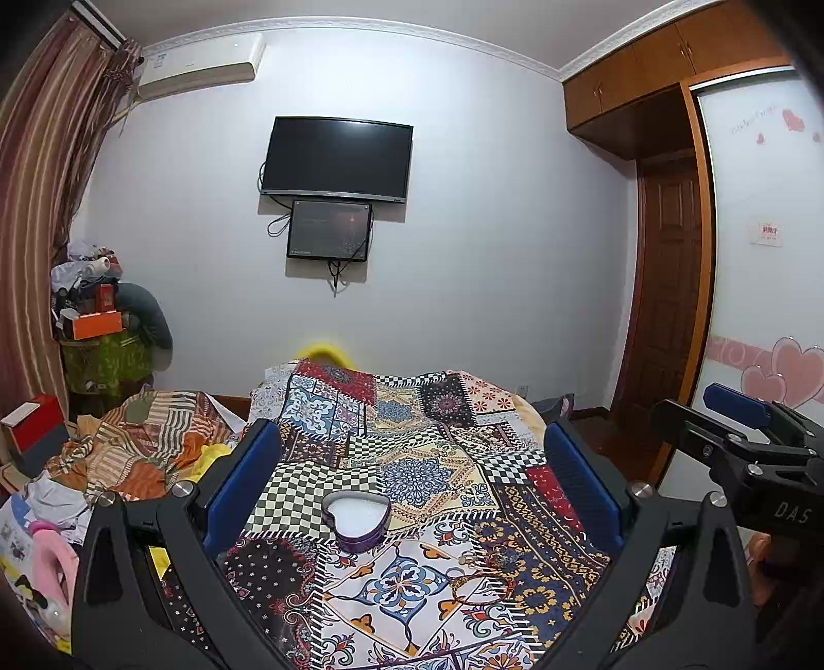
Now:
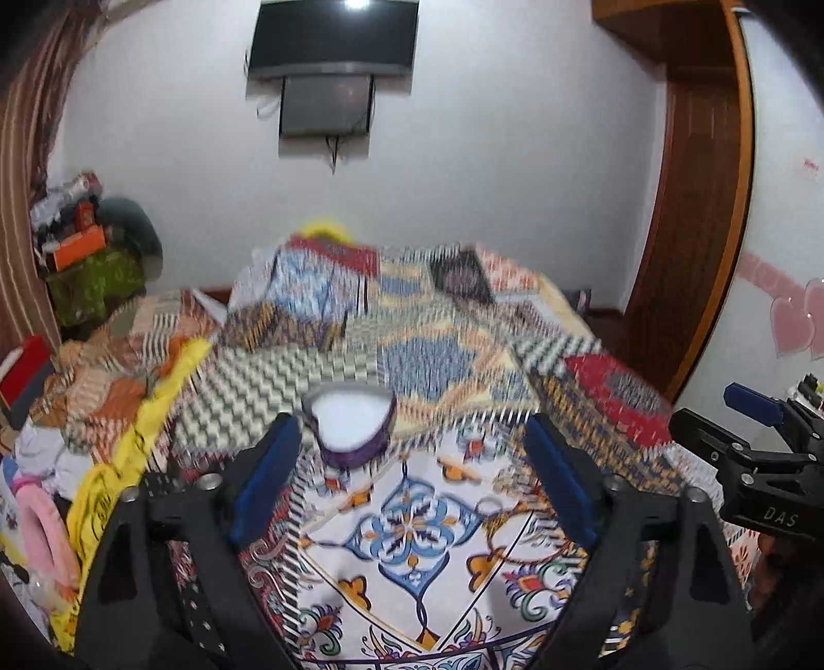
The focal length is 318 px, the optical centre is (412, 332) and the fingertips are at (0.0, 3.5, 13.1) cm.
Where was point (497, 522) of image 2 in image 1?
[460, 582]
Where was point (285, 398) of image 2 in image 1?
[306, 501]
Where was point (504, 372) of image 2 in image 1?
[473, 484]
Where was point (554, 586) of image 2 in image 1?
[496, 617]
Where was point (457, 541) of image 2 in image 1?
[432, 592]
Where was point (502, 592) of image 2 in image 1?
[461, 621]
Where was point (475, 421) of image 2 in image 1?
[447, 520]
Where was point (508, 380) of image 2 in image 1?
[475, 490]
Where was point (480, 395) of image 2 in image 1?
[453, 501]
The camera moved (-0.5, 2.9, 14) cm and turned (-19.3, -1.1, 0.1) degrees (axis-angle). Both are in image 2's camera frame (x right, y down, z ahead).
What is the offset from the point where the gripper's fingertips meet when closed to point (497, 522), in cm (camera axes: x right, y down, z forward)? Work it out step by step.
Same point in image 1: (460, 582)
Lens distortion: too large to triangulate
Depth ≈ 19.9 cm
Right of the camera ≈ 6.3 cm
Down from the camera ≈ 14.2 cm
From the fingertips = (right, down, depth) - fingertips = (6.3, 14.2, 19.9) - (0.0, 3.5, 13.1) = (6.3, 10.7, 6.8) cm
Between the fingers? no
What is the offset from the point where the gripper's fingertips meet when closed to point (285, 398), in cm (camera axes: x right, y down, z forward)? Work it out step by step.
Same point in image 1: (306, 501)
Lens distortion: too large to triangulate
Depth ≈ 34.6 cm
Right of the camera ≈ -15.0 cm
Down from the camera ≈ 7.7 cm
From the fingertips = (right, down, depth) - fingertips = (-15.0, 7.7, 34.6) - (0.0, 3.5, 13.1) = (-15.0, 4.2, 21.5) cm
Between the fingers? no
